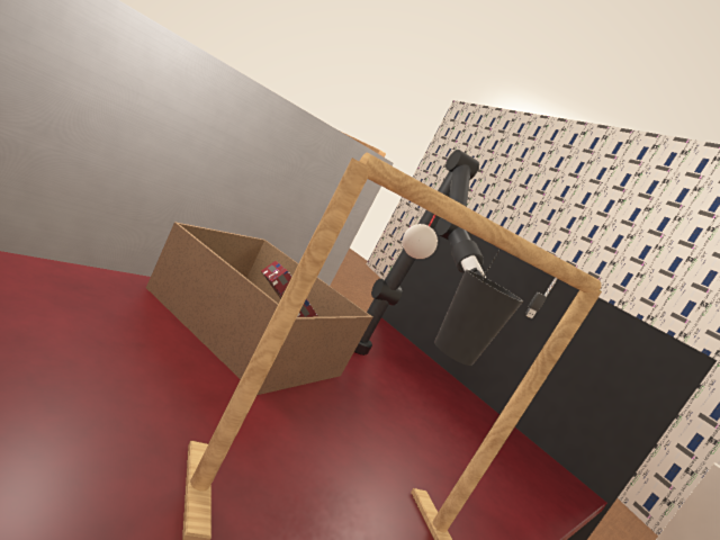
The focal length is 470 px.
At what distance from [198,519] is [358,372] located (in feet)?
2.25

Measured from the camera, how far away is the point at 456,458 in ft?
3.44

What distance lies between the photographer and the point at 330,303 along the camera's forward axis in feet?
3.85

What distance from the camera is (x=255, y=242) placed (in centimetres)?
127.2

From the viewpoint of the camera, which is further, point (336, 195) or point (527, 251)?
point (527, 251)

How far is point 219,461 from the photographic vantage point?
0.59m

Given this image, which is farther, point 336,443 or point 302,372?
point 302,372

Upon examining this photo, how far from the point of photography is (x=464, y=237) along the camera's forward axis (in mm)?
1049

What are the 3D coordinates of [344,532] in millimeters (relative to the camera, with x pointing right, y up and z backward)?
(-22, -377, -673)

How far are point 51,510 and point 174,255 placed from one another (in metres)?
0.61

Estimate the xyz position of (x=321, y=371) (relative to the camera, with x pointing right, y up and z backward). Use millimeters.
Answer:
(-87, -229, -1053)

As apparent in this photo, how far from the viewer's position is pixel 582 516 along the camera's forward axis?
108.6 cm

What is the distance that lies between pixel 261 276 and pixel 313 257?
788 mm

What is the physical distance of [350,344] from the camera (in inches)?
43.30

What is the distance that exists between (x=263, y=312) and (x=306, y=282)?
15.00 inches

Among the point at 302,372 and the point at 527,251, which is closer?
the point at 527,251

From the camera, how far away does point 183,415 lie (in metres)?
0.74
